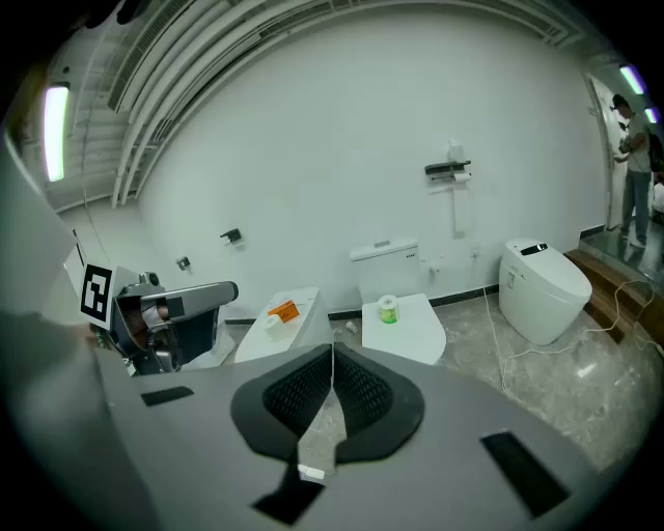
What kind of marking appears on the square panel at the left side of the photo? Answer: The panel bears a black-and-white blocky square pattern resembling a fiducial marker.
How distant is the black paper holder located at 447,169 from the point at 317,301 in cm? Digits only. Answer: 121.0
Distance, the point at 286,135 to the point at 452,296 in cm? Digits only. Answer: 182.9
Pick the farther one: the point at 473,309 or the black paper holder located at 447,169. Answer: point at 473,309
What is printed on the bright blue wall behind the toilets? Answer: The wall is white, not blue.
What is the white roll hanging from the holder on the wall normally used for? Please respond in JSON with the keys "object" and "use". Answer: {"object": "toilet paper roll", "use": "personal hygiene after using the toilet"}
